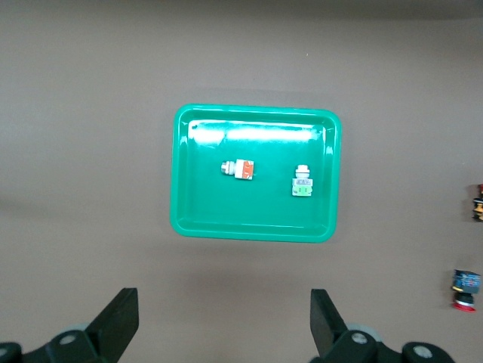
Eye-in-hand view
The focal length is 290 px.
Input: Between the orange block at (239, 168) and the green block at (302, 182), how far is it?
Output: 128 millimeters.
Input: I need the width of the green tray.
Output: 334 millimeters.
Input: depth from camera for the green block at (302, 182)
Output: 580 millimeters.
